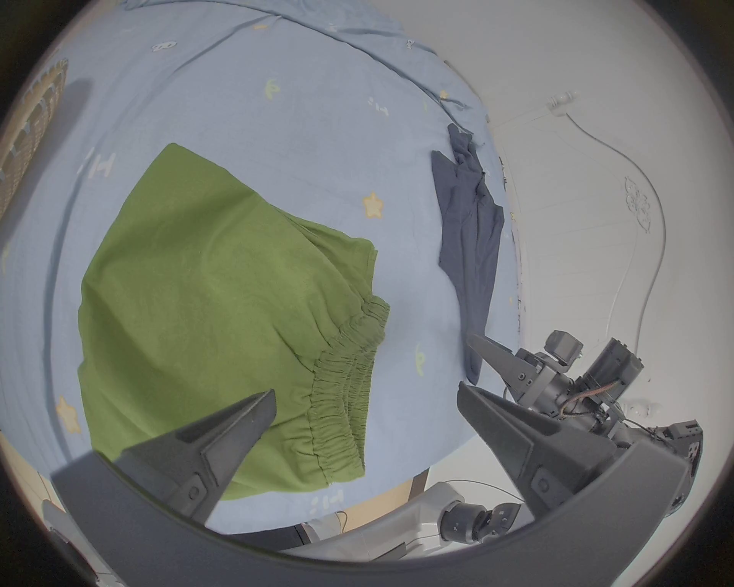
### What's the z-distance of the point at (238,293) from the camera? In centimeters, please. No need to be exact.
15 cm

### What's the z-distance of the point at (266,204) from the camera? In centimeters, please. No need to be exact.
15 cm

### What's the z-distance of the point at (255,333) from the camera? In centimeters, please. No need to be exact.
15 cm

